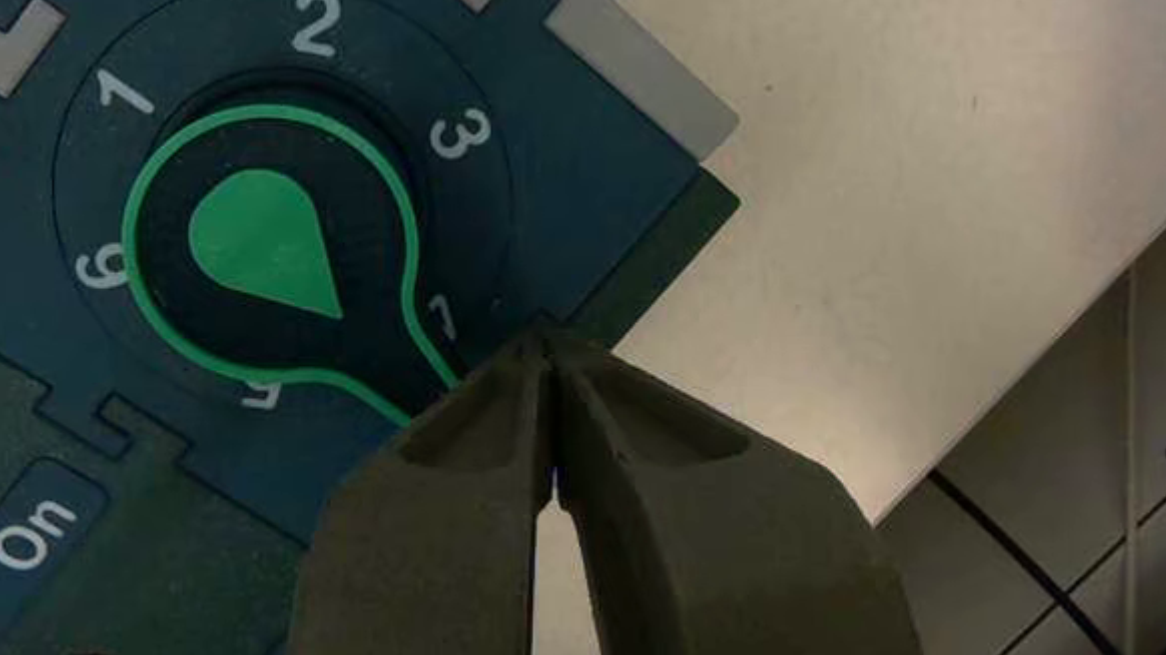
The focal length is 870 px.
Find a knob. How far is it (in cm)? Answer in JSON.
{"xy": [267, 247], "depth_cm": 12.5}
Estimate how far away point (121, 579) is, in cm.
16.1
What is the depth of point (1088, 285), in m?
0.27
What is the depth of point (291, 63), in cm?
13.9
